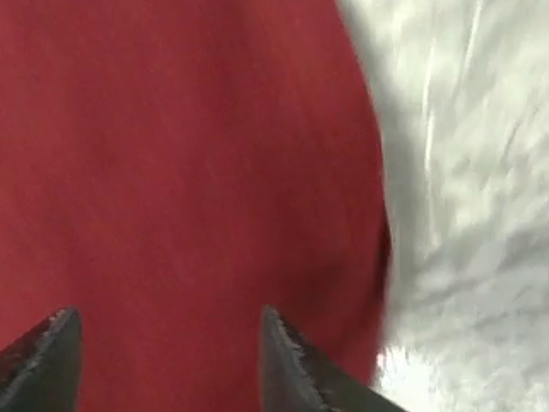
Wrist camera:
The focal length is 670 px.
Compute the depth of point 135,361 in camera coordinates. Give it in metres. 0.212 metres
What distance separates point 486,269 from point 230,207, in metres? 0.072 metres
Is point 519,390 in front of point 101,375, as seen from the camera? Yep
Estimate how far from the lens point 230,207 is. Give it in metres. 0.200 metres
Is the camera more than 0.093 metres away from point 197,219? Yep
